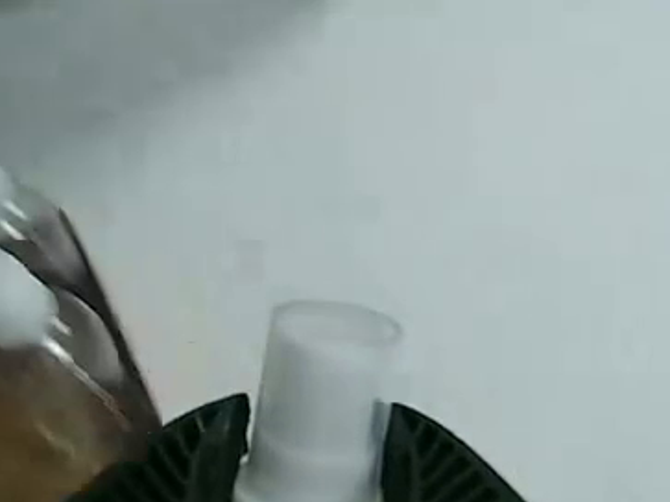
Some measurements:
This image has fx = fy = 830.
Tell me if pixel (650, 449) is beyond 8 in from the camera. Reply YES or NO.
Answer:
YES
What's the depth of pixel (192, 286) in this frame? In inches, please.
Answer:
Pixel (192, 286) sits about 14.7 in away.
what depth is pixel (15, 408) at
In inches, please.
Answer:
Roughly 13.5 in from the viewpoint.
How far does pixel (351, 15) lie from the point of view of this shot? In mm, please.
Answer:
Looks like 442 mm.
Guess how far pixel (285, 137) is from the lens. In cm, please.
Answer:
Roughly 41.0 cm.
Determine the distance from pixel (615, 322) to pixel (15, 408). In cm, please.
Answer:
About 25.7 cm, straight-line.
